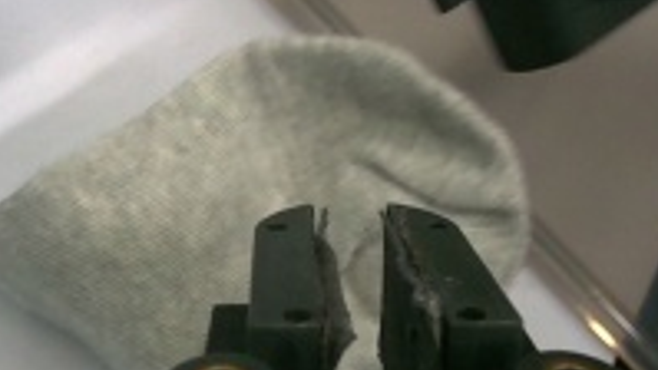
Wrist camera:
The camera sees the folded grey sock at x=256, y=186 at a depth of 142 mm.
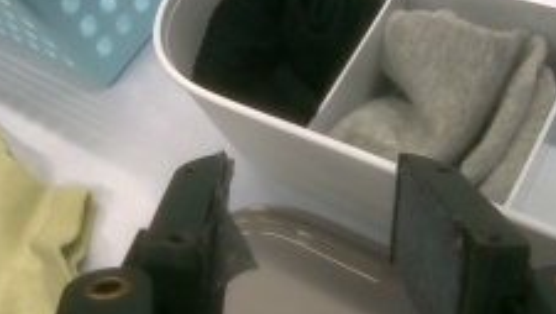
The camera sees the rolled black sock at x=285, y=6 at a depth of 182 mm.
